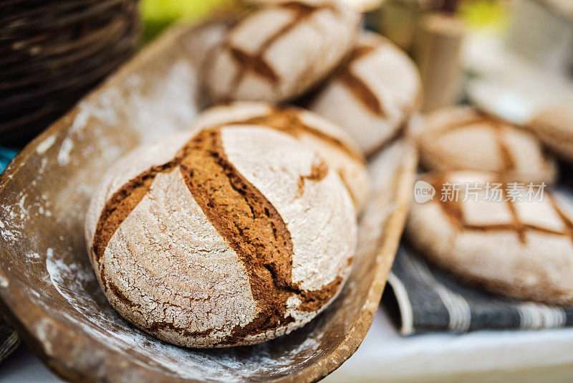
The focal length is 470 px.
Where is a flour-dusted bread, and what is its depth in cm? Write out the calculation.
Position in the image: (221, 235)
Opposite edges: (88, 244), (354, 229)
Size in the image = √((354 - 88)² + (244 - 229)²) = 266 px
True size ≈ 23.0 cm
Distance = focal length × true size / size in the image = 470 × 23.0 / 266 = 40.6 cm
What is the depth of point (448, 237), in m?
0.57
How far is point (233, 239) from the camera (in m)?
0.40
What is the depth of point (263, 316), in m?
0.40
